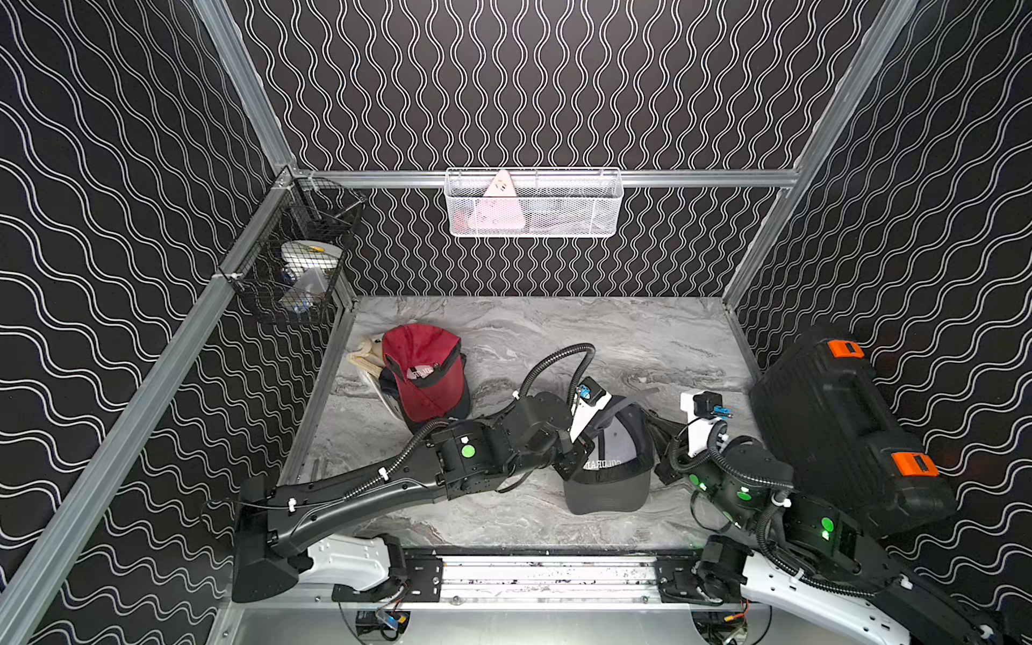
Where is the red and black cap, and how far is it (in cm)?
(425, 366), 95.3 cm
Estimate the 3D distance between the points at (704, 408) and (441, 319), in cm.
81.4
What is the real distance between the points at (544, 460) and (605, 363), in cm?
58.4
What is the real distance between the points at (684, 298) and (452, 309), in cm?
72.4
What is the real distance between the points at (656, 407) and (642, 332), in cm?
24.5
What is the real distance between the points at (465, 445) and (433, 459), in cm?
4.0
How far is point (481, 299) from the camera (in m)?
1.24
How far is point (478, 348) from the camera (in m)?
1.11
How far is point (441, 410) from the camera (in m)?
0.94
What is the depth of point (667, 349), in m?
1.11
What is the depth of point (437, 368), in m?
0.94
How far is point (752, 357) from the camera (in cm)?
116.3
